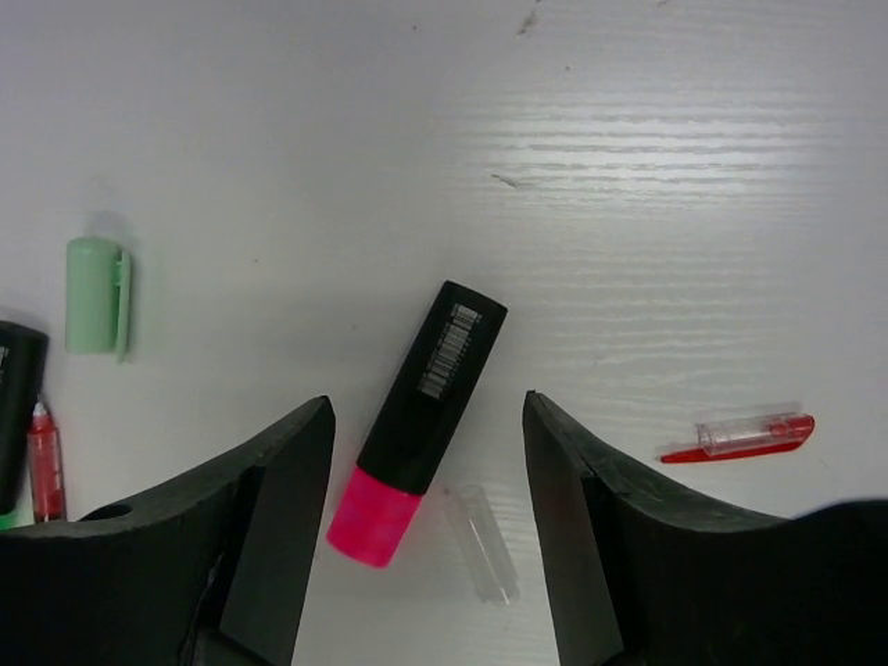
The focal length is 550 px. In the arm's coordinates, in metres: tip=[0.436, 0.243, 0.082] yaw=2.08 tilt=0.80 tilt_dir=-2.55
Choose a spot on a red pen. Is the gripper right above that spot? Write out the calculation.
Red pen: pixel (45, 454)
Spot straight below the gripper: (442, 385)
Error right in the image ≈ -0.158 m
Error up in the image ≈ -0.029 m
Image right, in the arm's axes = (cos(yaw), sin(yaw)) = (cos(2.08), sin(2.08)) = (-0.487, 0.873)
Image up, in the arm's axes = (-sin(yaw), cos(yaw)) = (-0.873, -0.487)
Move = error right * image right + error up * image up = -0.158 * (-0.487, 0.873) + (-0.029) * (-0.873, -0.487) = (0.102, -0.124) m
Target = tip + move = (0.436, 0.243) + (0.102, -0.124) = (0.538, 0.119) m
Distance to move = sqrt(0.102^2 + (-0.124)^2) = 0.161 m
Lined up (within 0.02 m)? 0.161 >= 0.02, so no
